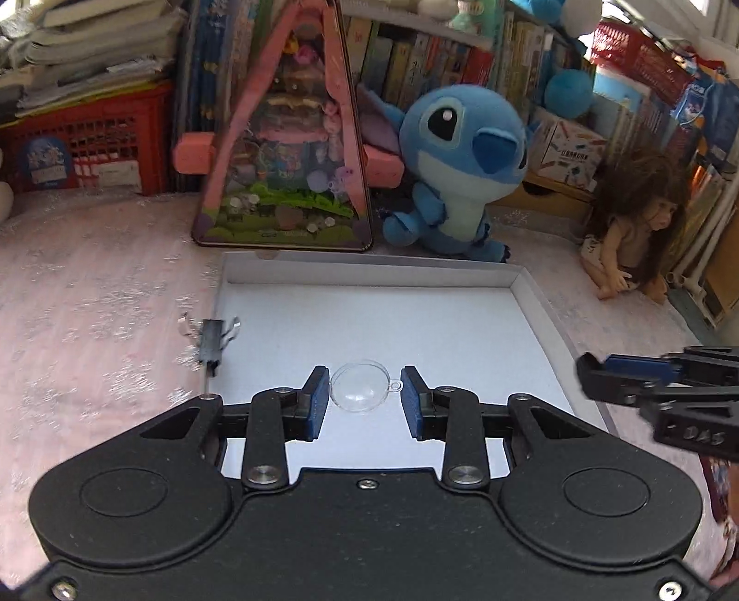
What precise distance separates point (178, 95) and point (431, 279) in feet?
1.107

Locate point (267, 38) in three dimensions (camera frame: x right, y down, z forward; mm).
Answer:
(-72, -182, 192)

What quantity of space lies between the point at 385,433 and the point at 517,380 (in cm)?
13.1

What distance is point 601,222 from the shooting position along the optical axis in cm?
44.4

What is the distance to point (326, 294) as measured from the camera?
293 millimetres

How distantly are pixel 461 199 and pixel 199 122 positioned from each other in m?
0.297

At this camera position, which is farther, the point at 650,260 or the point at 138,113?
the point at 650,260

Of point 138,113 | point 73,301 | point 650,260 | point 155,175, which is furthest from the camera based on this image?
point 650,260

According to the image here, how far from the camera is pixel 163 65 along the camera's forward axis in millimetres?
242

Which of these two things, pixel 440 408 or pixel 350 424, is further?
pixel 350 424

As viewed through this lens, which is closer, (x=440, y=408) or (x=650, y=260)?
(x=440, y=408)

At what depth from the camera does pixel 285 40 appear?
0.645ft

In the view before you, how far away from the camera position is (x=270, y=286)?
0.285m

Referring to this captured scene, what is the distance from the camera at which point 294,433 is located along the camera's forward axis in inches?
3.82

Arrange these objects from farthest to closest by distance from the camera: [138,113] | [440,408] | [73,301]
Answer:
[138,113], [73,301], [440,408]

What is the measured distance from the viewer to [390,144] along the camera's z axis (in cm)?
32.7

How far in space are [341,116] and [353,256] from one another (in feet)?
0.394

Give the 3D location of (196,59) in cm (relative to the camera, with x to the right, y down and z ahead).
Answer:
(-17.8, -24.2, 26.7)

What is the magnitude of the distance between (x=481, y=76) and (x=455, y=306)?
272 millimetres

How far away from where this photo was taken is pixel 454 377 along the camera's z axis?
0.263m

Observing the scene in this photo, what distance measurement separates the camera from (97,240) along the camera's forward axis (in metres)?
0.270

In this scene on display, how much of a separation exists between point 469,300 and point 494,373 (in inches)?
3.27

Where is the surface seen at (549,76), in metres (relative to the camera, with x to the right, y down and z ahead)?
(0.268, -0.316, 0.384)
